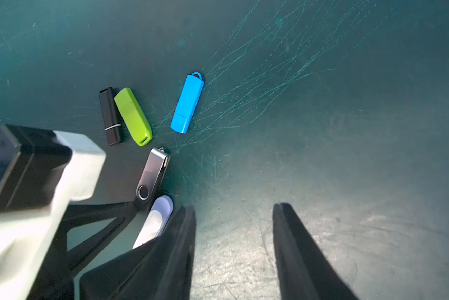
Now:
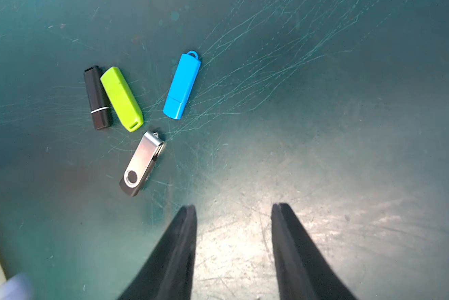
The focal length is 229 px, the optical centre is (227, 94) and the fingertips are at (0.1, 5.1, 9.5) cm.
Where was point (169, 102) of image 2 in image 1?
[176, 118]
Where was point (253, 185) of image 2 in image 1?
[253, 192]
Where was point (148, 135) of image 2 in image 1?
[155, 150]
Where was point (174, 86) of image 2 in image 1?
[180, 103]
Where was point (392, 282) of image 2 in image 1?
[382, 279]
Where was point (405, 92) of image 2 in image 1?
[381, 104]
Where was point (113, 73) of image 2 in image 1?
[125, 93]
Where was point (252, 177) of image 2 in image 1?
[251, 185]
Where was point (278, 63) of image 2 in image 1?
[271, 81]
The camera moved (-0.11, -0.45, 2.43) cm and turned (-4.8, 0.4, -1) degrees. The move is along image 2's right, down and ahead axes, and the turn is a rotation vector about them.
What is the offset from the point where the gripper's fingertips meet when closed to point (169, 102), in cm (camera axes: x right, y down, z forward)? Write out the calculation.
In image 1: (176, 118)
Lens distortion: small
Corrected for the turn = (176, 118) rotated by (4.8, -0.4, 1) degrees = (174, 98)
Disparity in x = 174 - 169 = 5 px, too small to triangulate
Depth ≈ 19.7 cm
Right of the camera = (x - centre x) · depth / focal length = (169 - 227) · 19.7 / 229 = -5.0 cm
Down from the camera = (y - centre y) · depth / focal length = (102 - 94) · 19.7 / 229 = 0.7 cm
From the fingertips = (right, down, depth) - fingertips = (-5.0, 0.7, 19.7) - (0.1, 5.1, 9.5) = (-5.1, -4.4, 10.2) cm
Between the fingers? no
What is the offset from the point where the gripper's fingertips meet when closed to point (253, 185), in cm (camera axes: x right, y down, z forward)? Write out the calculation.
In image 1: (253, 192)
Lens distortion: small
Corrected for the turn = (253, 192) rotated by (4.8, -0.4, 1) degrees = (249, 170)
Disparity in y = 170 - 185 = -15 px
Pixels from centre = 170 - 94 = 76 px
Depth = (focal length · move down - pixels from centre · move ahead) / disparity = (229 · (-0.45) - 76 · 2.43) / (-15) = (-103.05 - 184.68) / (-15) = -287.73 / (-15) = 19.2 cm
Right of the camera ≈ 2.2 cm
Down from the camera ≈ 7.1 cm
From the fingertips = (right, down, depth) - fingertips = (2.2, 7.1, 19.2) - (0.1, 5.1, 9.5) = (2.1, 2.0, 9.7) cm
Between the fingers? no
